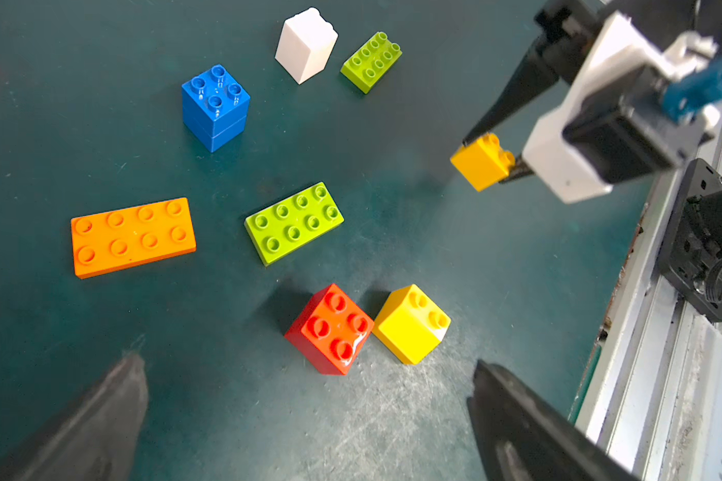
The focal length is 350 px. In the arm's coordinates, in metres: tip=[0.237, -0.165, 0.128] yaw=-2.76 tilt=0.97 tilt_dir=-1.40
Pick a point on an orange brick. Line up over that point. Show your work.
Orange brick: pixel (127, 237)
Where the gripper would land: (251, 381)
Error right in the image ≈ -0.078 m
Error up in the image ≈ 0.070 m
Image right, in the arm's axes = (cos(yaw), sin(yaw)) = (cos(-2.76), sin(-2.76)) = (-0.928, -0.372)
Image up, in the arm's axes = (-sin(yaw), cos(yaw)) = (0.372, -0.928)
Move = error right × image right + error up × image up = -0.078 × (-0.928, -0.372) + 0.070 × (0.372, -0.928) = (0.098, -0.036) m
Goal = tip + move = (0.237, -0.165) + (0.098, -0.036) = (0.335, -0.201) m
Length of the move = √(0.098² + (-0.036)²) = 0.104 m
Lined up before the move (within 0.02 m)? 0.104 ≥ 0.02, so no
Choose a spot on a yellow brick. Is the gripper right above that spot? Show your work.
Yellow brick: pixel (412, 321)
Where the gripper would land: (251, 381)
Error right in the image ≈ 0.090 m
Error up in the image ≈ 0.030 m
Image right, in the arm's axes = (cos(yaw), sin(yaw)) = (cos(-2.76), sin(-2.76)) = (-0.928, -0.372)
Image up, in the arm's axes = (-sin(yaw), cos(yaw)) = (0.372, -0.928)
Move = error right × image right + error up × image up = 0.090 × (-0.928, -0.372) + 0.030 × (0.372, -0.928) = (-0.072, -0.061) m
Goal = tip + move = (0.237, -0.165) + (-0.072, -0.061) = (0.165, -0.226) m
Length of the move = √((-0.072)² + (-0.061)²) = 0.094 m
Lined up (within 0.02 m)? 0.094 ≥ 0.02, so no
